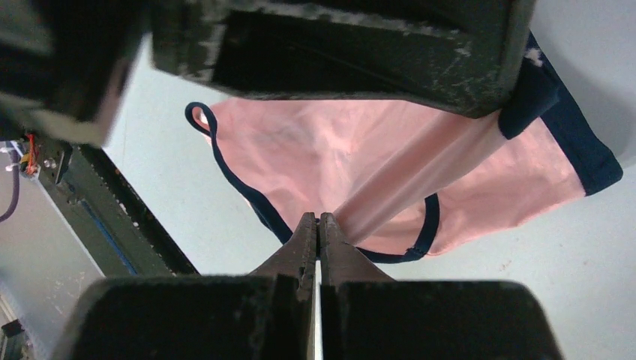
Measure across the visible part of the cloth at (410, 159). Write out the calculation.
Actual size ≈ 22.7 cm
Edge pixels: (242, 193), (587, 125)
Size in pixels = √((587 − 242)² + (193 − 125)²) = 352 px
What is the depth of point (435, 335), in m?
0.031
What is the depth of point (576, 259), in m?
0.173
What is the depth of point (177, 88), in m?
0.288
